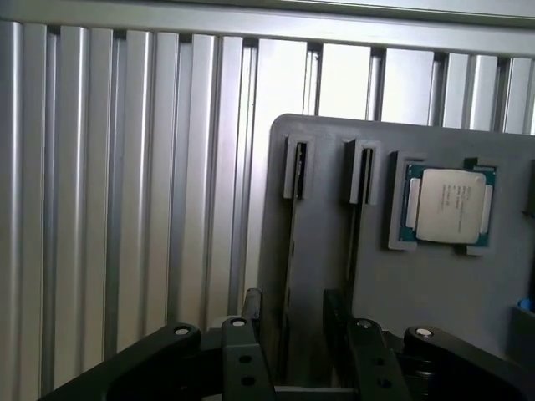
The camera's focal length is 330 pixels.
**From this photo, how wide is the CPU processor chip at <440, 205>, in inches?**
2.0 inches

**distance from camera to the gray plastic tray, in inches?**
7.9 inches

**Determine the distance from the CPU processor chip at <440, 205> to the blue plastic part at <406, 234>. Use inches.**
1.0 inches

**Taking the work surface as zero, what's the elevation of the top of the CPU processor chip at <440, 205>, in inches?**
0.9 inches

